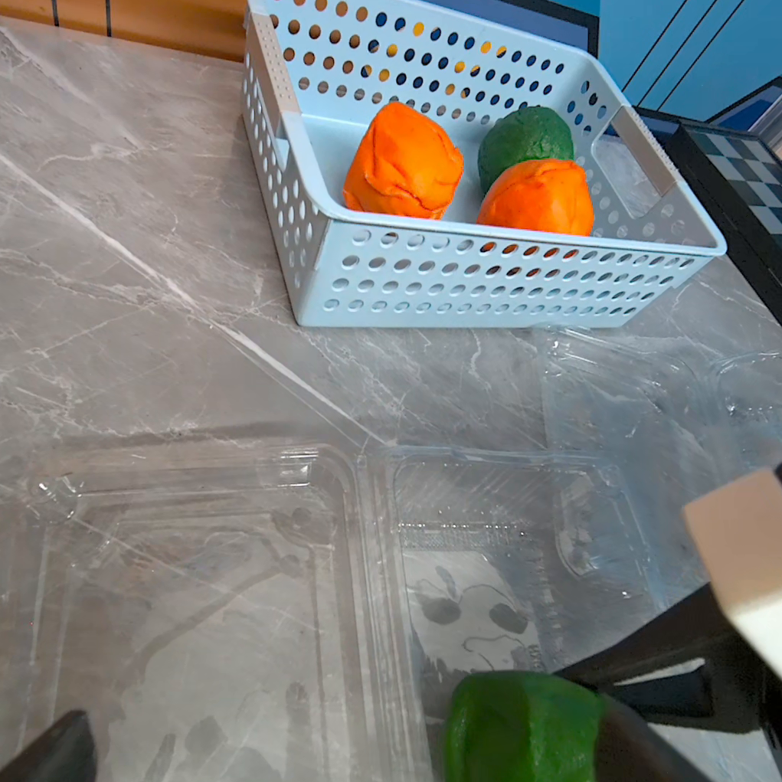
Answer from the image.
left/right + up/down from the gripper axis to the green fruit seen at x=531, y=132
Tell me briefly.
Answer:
It's 13.0 cm to the right and 11.0 cm up.
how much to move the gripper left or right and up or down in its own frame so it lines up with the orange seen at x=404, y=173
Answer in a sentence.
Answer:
Move the gripper 3.1 cm to the right and 8.5 cm up.
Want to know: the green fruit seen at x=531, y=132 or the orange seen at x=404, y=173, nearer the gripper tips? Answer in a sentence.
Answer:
Weighing the green fruit seen at x=531, y=132 against the orange seen at x=404, y=173, the one closer to the hand is the orange.
